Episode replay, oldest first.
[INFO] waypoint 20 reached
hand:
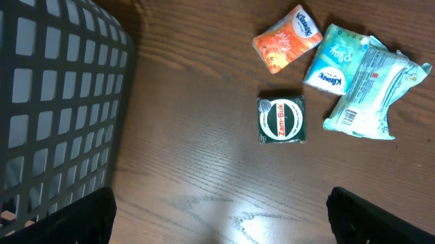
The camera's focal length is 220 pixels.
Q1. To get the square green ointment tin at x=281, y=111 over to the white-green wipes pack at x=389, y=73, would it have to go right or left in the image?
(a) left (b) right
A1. b

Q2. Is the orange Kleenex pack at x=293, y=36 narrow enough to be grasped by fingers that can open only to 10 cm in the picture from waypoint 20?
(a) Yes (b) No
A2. a

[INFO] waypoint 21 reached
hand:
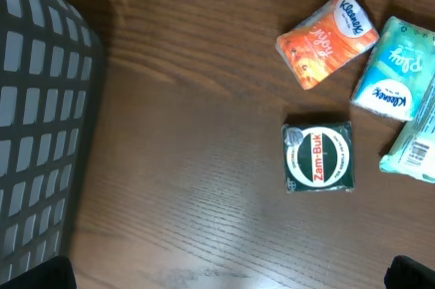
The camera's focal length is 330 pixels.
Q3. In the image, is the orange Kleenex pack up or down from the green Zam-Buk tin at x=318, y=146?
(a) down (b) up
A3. b

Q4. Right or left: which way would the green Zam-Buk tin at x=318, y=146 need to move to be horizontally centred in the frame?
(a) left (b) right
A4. a

